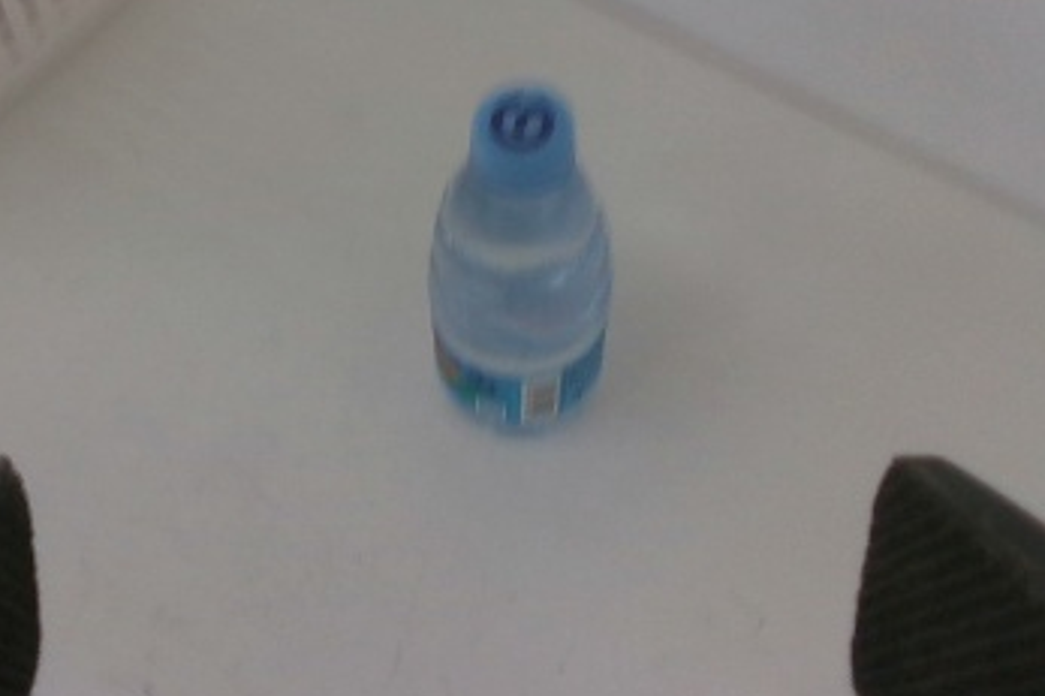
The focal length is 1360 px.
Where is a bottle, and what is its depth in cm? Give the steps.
Location: (516, 275)
Opposite edges: (432, 257), (609, 257)
Span in the image = 609 - 432 = 177 px
Actual span ≈ 5.7 cm
Depth = focal length × actual span / span in the image = 1360 × 5.7 / 177 = 43.8 cm
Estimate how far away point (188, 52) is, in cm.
63.3
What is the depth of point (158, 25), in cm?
64.3
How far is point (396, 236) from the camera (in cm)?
57.3
